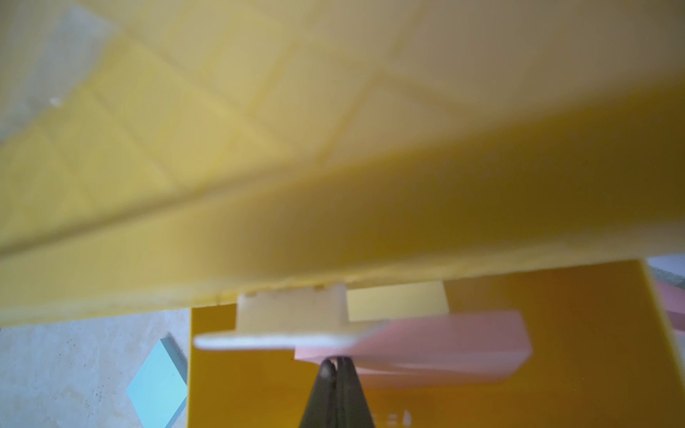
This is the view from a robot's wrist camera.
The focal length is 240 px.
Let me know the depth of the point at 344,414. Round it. ~7 centimeters
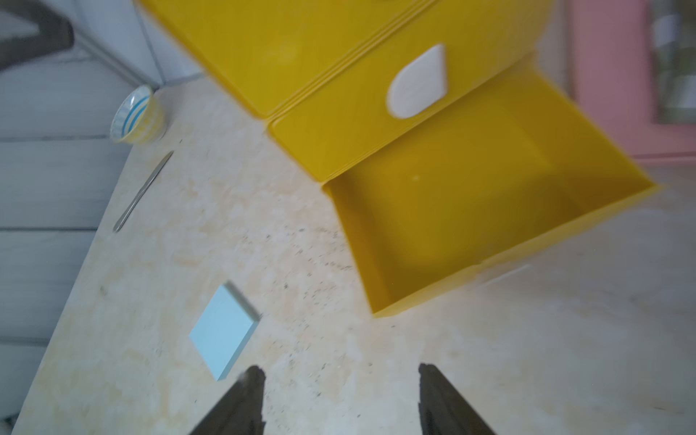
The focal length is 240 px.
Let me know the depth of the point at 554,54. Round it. ~24 centimeters
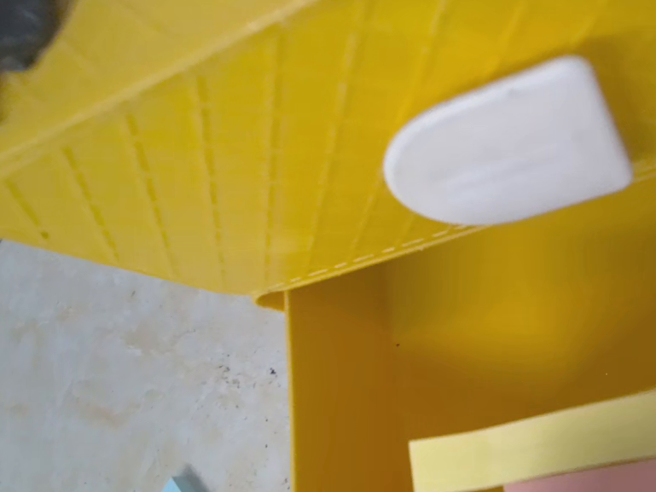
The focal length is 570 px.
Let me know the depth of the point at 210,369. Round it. ~40 centimeters
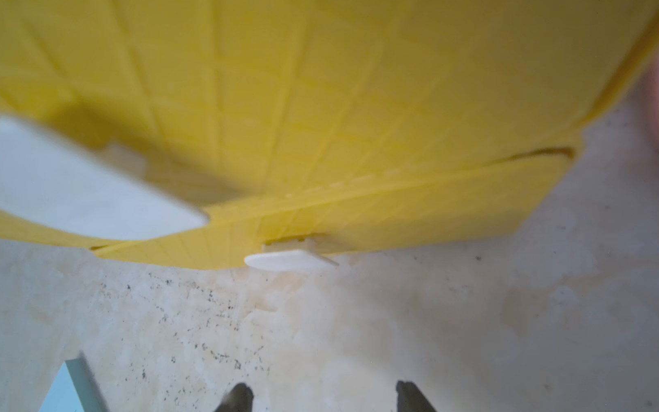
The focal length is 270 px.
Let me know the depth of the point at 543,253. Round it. ~11 centimeters
